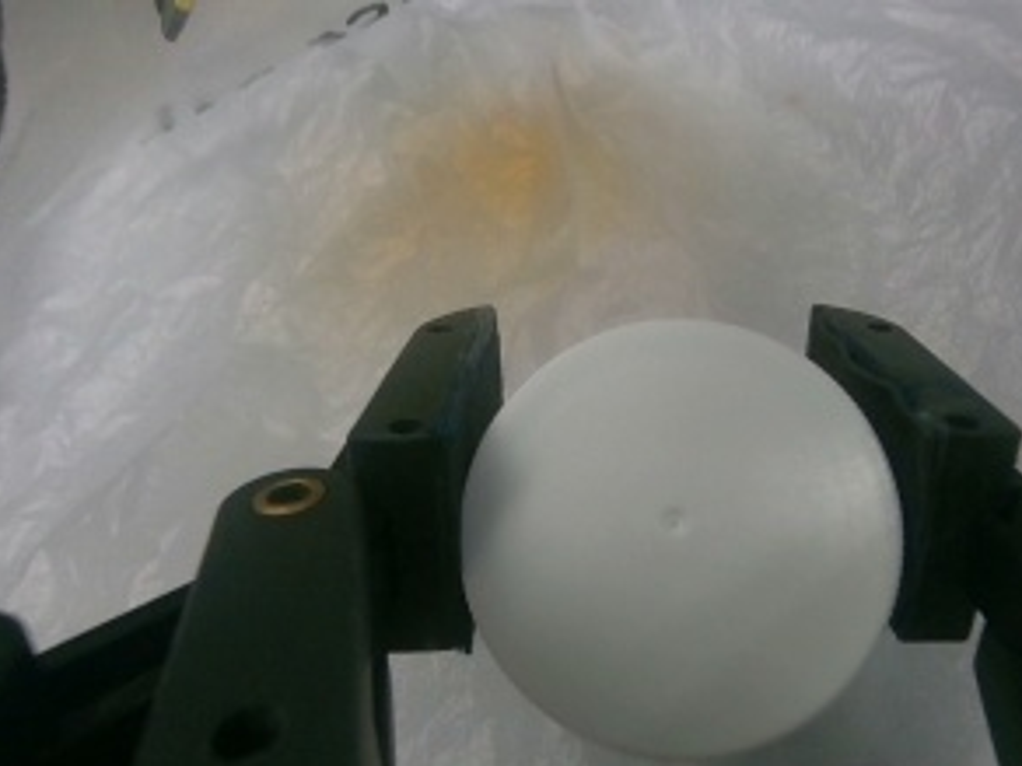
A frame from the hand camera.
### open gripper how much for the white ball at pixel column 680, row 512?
about 4.7 centimetres

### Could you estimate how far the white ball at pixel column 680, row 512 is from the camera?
about 8.2 centimetres

